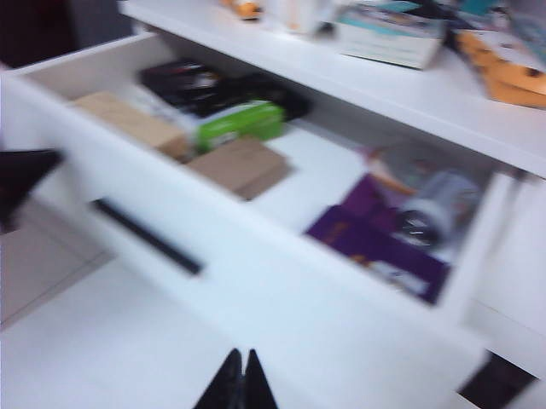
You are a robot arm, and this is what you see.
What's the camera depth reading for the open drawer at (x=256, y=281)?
The distance from the camera to the open drawer at (x=256, y=281) is 14.5 inches.

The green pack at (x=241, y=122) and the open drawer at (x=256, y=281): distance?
The distance from the green pack at (x=241, y=122) to the open drawer at (x=256, y=281) is 10.5 inches.

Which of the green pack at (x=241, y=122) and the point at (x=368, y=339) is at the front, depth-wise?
Measured from the camera, the closer of the green pack at (x=241, y=122) and the point at (x=368, y=339) is the point at (x=368, y=339).

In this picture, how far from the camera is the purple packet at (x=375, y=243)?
The distance from the camera to the purple packet at (x=375, y=243) comes out to 18.4 inches.

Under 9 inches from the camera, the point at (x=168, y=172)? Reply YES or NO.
NO.

